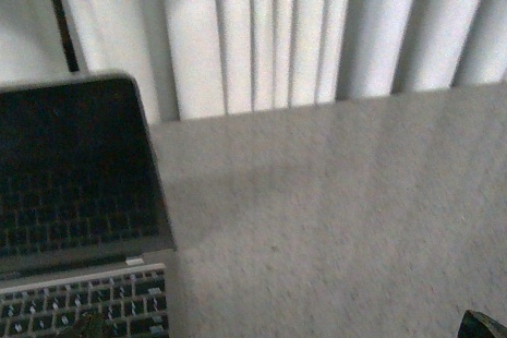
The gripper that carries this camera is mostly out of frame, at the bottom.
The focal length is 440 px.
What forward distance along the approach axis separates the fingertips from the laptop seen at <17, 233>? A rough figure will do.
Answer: Something like 22 centimetres.
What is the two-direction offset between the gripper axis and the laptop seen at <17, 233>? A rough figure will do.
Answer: Go 18 centimetres to the left and 11 centimetres down.
